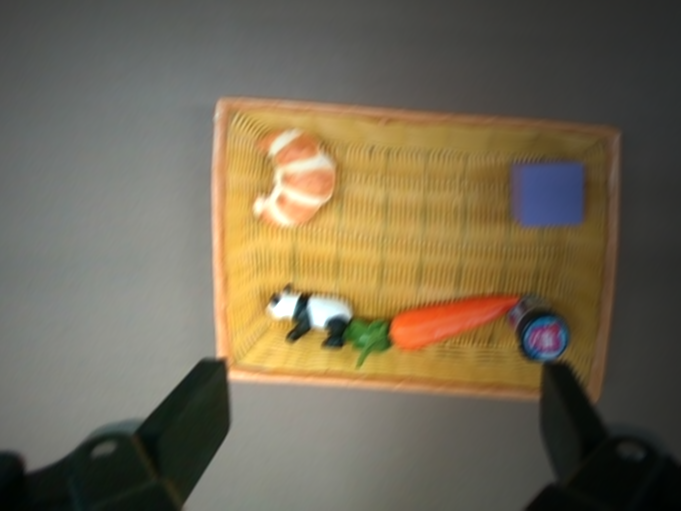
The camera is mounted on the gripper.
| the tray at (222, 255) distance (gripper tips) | 41.1 centimetres. |
